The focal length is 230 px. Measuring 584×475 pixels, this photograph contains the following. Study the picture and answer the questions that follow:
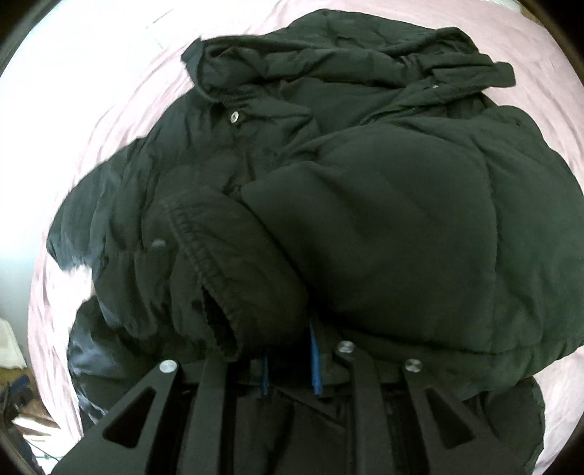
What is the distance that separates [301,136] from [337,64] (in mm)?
122

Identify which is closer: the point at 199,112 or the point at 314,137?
the point at 314,137

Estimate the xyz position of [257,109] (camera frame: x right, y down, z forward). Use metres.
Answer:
(-0.033, -0.142, 0.199)

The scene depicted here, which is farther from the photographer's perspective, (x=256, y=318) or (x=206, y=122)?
(x=206, y=122)

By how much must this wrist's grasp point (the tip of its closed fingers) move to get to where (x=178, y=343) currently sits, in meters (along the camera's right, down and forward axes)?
(-0.100, 0.048, 0.040)

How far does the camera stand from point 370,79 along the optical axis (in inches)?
7.44

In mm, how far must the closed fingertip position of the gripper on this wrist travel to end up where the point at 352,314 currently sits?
40

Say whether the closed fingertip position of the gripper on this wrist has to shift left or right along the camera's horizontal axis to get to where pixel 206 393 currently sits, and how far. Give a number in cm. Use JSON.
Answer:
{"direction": "left", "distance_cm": 2.6}

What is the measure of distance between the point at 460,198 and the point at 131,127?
1.974 feet

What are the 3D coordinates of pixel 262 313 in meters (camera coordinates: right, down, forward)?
(-0.010, 0.024, 0.078)

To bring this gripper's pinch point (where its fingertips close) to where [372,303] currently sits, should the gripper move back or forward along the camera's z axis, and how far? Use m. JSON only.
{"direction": "back", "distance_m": 0.033}

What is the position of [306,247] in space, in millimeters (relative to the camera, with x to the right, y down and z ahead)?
(8, 0, 106)

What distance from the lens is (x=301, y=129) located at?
0.183 metres

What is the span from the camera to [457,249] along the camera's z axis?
0.084 metres

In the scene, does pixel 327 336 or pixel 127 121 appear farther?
pixel 127 121

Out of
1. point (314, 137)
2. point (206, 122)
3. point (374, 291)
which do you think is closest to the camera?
point (374, 291)

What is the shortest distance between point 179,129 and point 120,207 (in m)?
0.119

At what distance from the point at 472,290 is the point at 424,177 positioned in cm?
6.0

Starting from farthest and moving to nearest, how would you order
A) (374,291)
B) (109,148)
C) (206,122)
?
(109,148), (206,122), (374,291)

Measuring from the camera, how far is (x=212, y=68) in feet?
0.628

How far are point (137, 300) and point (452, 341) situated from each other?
22.3 cm

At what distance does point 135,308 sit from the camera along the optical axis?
0.158m

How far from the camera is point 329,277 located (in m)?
0.104

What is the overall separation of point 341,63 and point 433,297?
25.6cm

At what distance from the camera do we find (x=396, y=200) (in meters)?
0.099

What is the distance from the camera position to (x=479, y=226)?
8.0 centimetres

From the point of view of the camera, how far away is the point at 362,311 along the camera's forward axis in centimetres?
9.9
